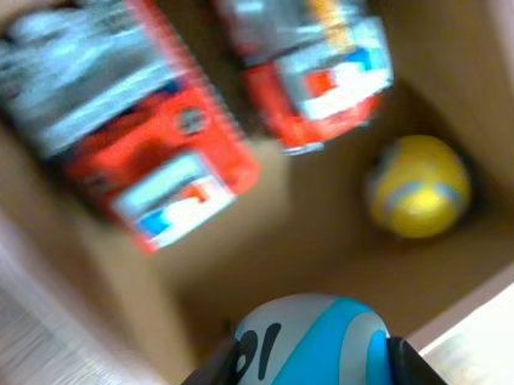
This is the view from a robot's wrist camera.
Operator: Is the yellow ball small enough across to fit a 2.5 cm opening?
Robot: No.
